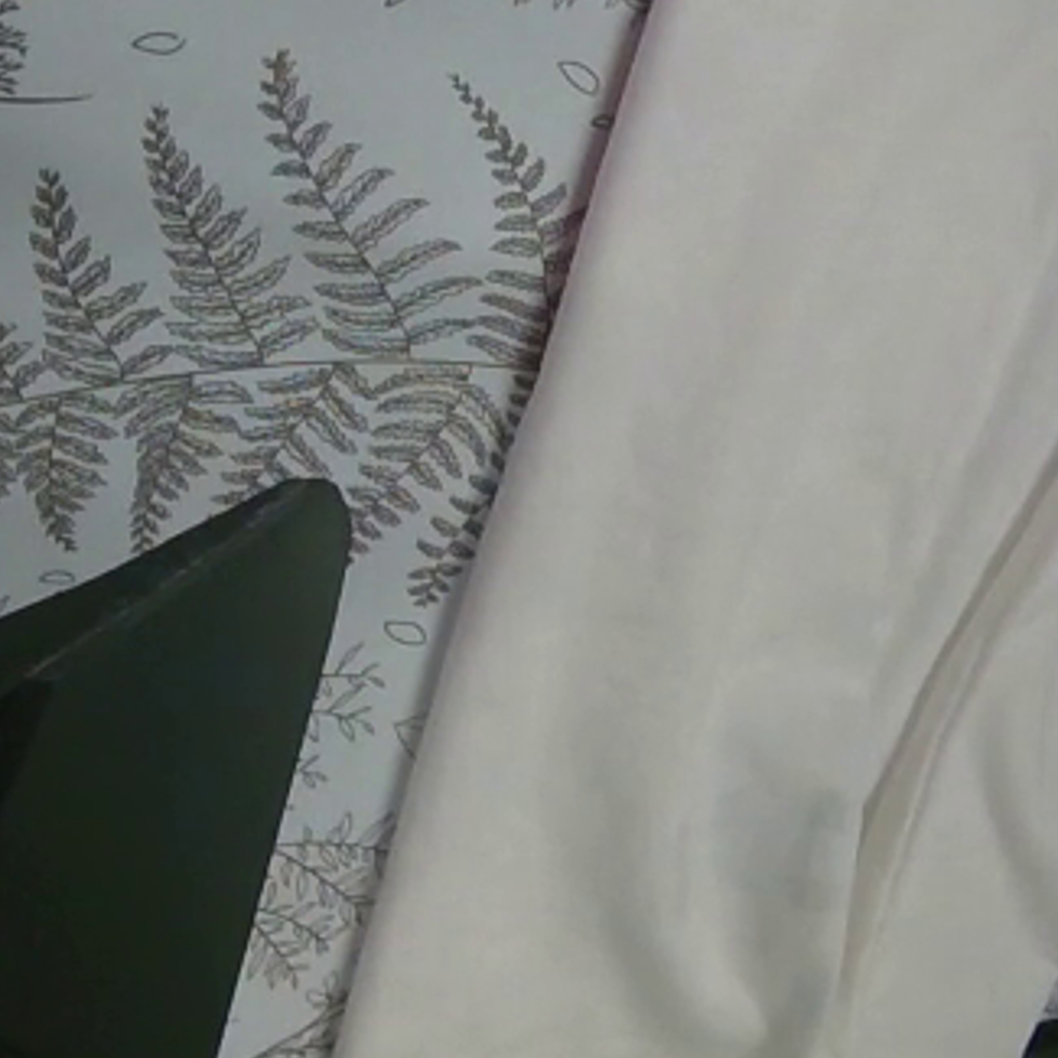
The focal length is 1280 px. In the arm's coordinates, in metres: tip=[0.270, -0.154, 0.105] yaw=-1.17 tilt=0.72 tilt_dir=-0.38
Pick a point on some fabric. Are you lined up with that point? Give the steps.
Fabric: at (769, 835)
Where the gripper would land if it went straight down: (430, 296)
Error right in the image ≈ 0.076 m
Error up in the image ≈ -0.155 m
Image right, in the arm's axes = (cos(yaw), sin(yaw)) = (cos(-1.17), sin(-1.17)) = (0.390, -0.921)
Image up, in the arm's axes = (-sin(yaw), cos(yaw)) = (0.921, 0.390)
Move = error right × image right + error up × image up = 0.076 × (0.390, -0.921) + (-0.155) × (0.921, 0.390) = (-0.113, -0.130) m
Target = tip + move = (0.270, -0.154) + (-0.113, -0.130) = (0.157, -0.284) m
Length of the move = √((-0.113)² + (-0.130)²) = 0.172 m
Lined up (within 0.02 m)? 0.172 ≥ 0.02, so no
